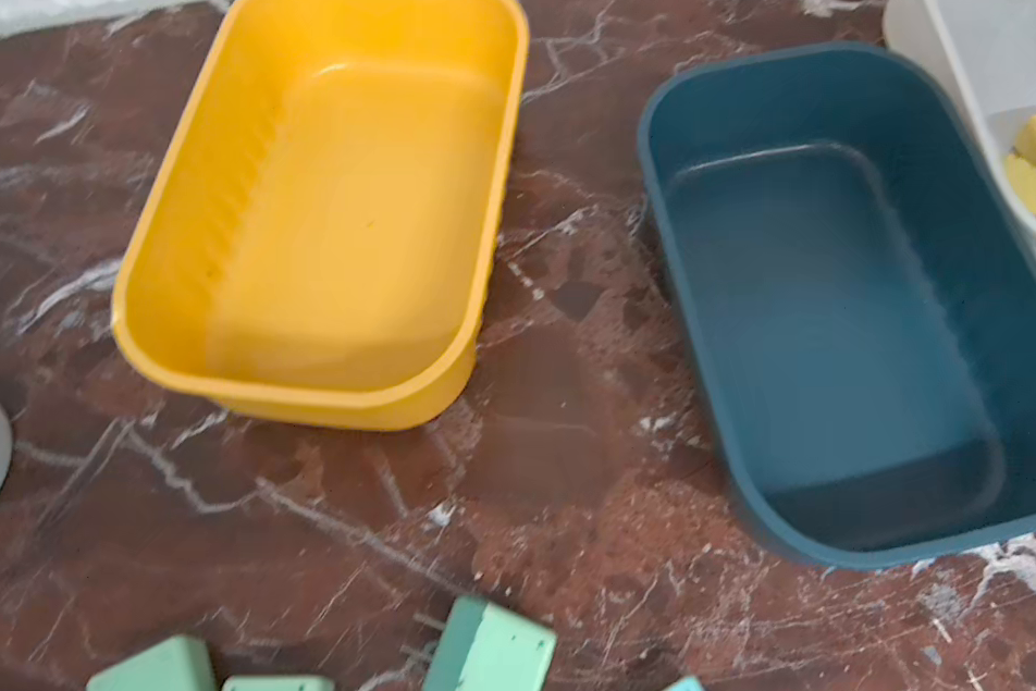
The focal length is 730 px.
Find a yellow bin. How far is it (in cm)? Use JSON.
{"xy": [309, 258], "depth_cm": 40.1}
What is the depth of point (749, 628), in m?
0.33
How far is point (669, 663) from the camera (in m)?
0.33
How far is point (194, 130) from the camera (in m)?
0.36
